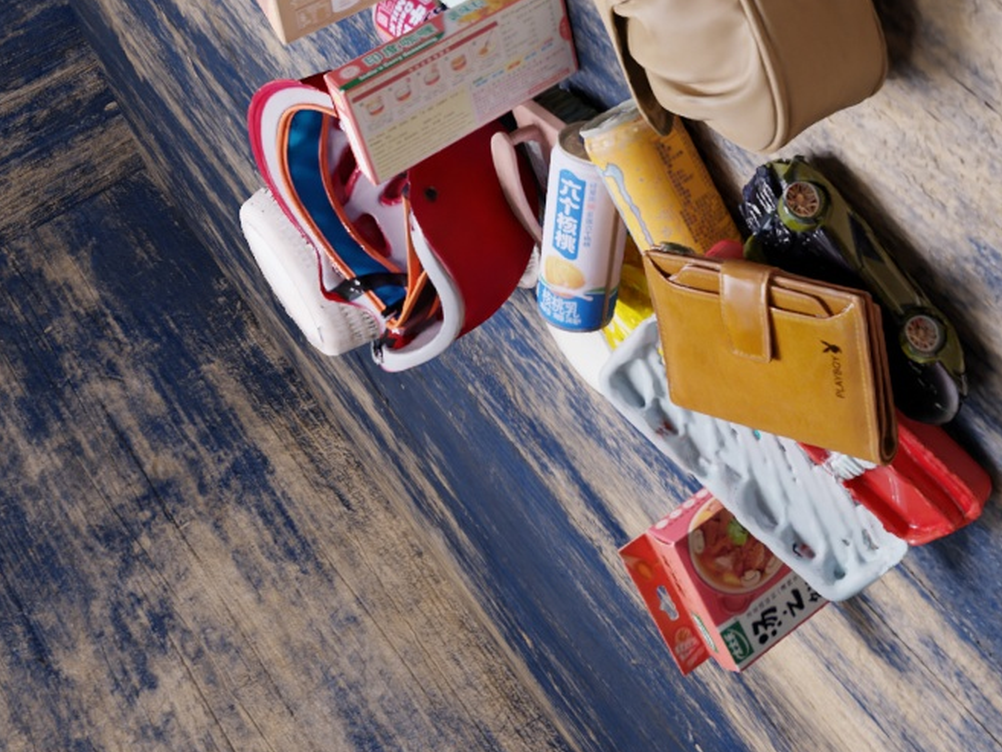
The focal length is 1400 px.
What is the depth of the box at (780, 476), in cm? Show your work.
Opposite edges: (595, 332), (872, 582)
Physical span ≈ 21.1 cm
Span in pixels = √((872 − 595)² + (582 − 332)²) = 373 px
Distance = focal length × physical span ÷ span in pixels = 1400 × 21.1 ÷ 373 = 79.2 cm
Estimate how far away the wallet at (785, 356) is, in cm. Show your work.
Opposite edges: (642, 254), (892, 457)
Physical span ≈ 16.3 cm
Span in pixels = √((892 − 642)² + (457 − 254)²) = 322 px
Distance = focal length × physical span ÷ span in pixels = 1400 × 16.3 ÷ 322 = 70.9 cm
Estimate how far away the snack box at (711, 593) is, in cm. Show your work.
Opposite edges: (660, 519), (764, 654)
Physical span ≈ 11.8 cm
Span in pixels = √((764 − 660)² + (654 − 519)²) = 170 px
Distance = focal length × physical span ÷ span in pixels = 1400 × 11.8 ÷ 170 = 97.2 cm
